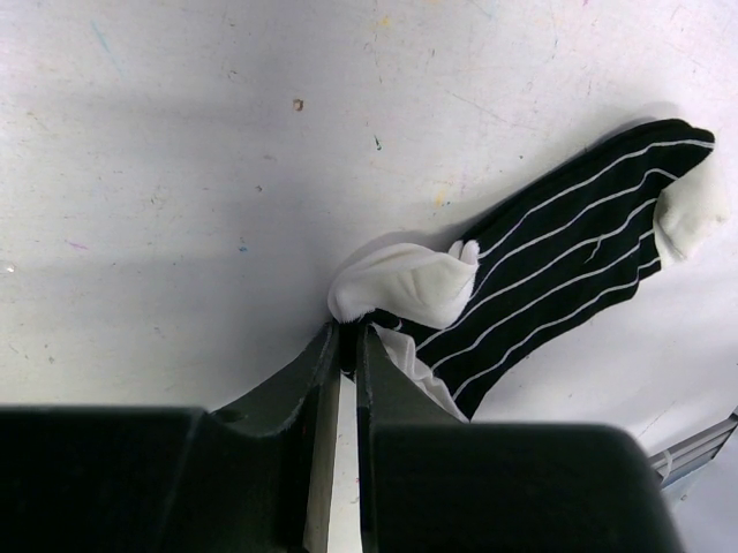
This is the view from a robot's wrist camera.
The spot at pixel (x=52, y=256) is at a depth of 10.1 cm.
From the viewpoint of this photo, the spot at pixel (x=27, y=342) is 10.7 cm away.
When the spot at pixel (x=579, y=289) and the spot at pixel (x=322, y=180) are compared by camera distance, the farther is the spot at pixel (x=579, y=289).
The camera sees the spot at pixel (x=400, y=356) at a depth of 15.3 cm.
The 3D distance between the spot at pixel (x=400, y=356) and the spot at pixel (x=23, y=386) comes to 10.6 cm.
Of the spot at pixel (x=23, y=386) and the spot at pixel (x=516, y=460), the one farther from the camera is the spot at pixel (x=23, y=386).
